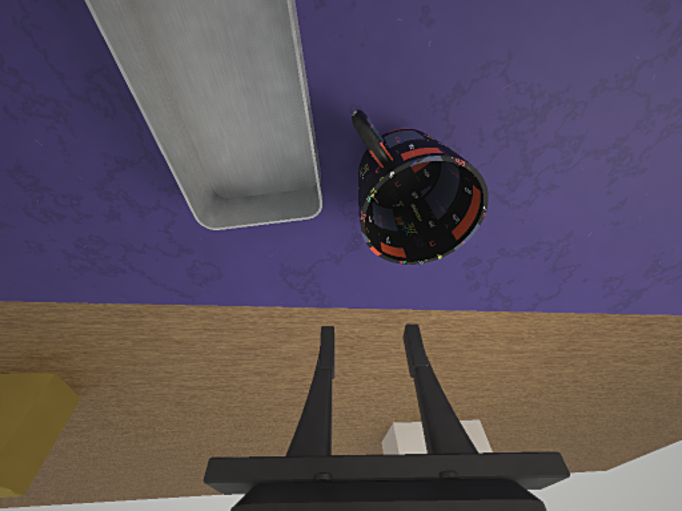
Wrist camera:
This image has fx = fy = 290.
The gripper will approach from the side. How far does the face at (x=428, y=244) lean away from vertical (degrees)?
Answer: approximately 4°
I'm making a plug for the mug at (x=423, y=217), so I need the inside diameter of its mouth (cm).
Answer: approximately 9.0 cm
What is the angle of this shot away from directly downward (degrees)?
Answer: approximately 41°
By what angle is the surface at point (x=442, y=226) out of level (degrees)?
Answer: approximately 85°
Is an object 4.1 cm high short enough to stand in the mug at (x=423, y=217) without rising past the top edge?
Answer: yes
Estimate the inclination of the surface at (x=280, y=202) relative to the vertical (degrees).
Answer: approximately 0°
